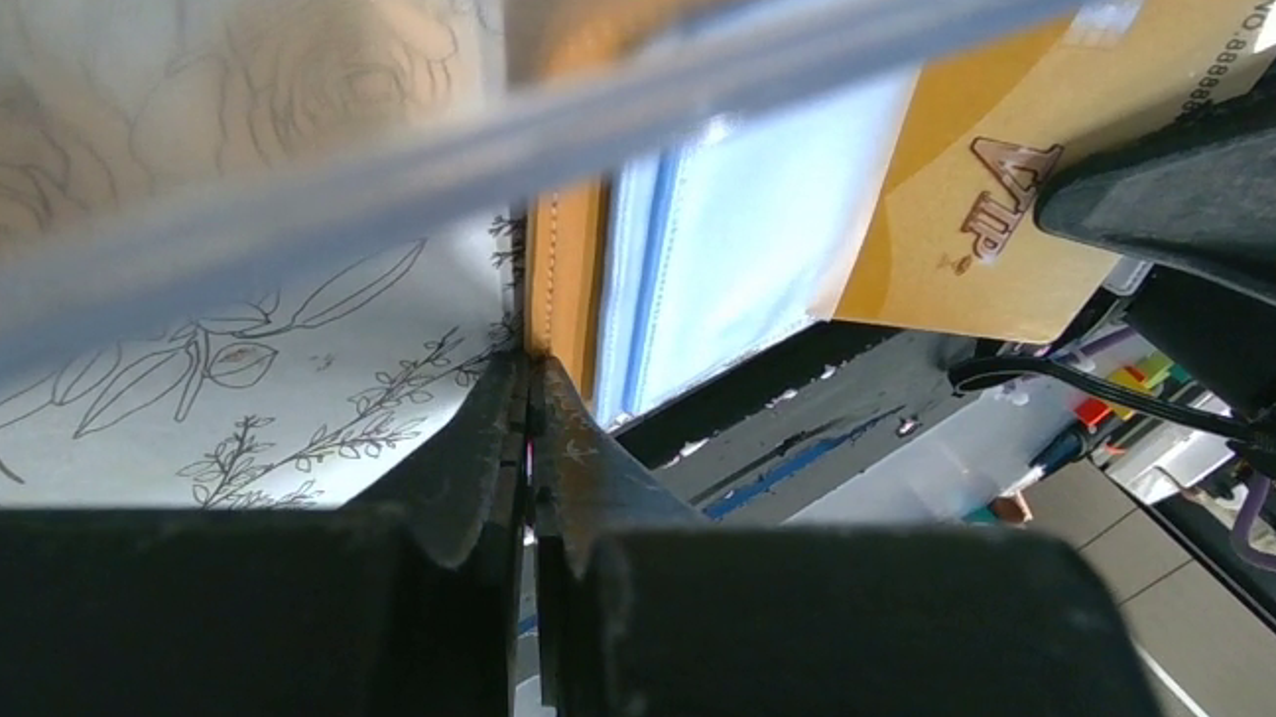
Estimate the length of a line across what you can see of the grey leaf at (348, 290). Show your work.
Actual size ≈ 2.0 cm
Edge pixels: (292, 324), (424, 245)
Apparent size = √((424 - 292)² + (324 - 245)²) = 154 px
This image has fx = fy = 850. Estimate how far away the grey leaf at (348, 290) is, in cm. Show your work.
Distance = focal length × actual size / apparent size = 850 × 2.0 / 154 = 11.0 cm
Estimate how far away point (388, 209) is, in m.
0.107
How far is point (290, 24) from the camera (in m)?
0.083
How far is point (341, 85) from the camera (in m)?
0.091
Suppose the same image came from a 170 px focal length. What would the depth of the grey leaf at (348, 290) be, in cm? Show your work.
Distance = focal length × actual size / apparent size = 170 × 2.0 / 154 = 2.2 cm
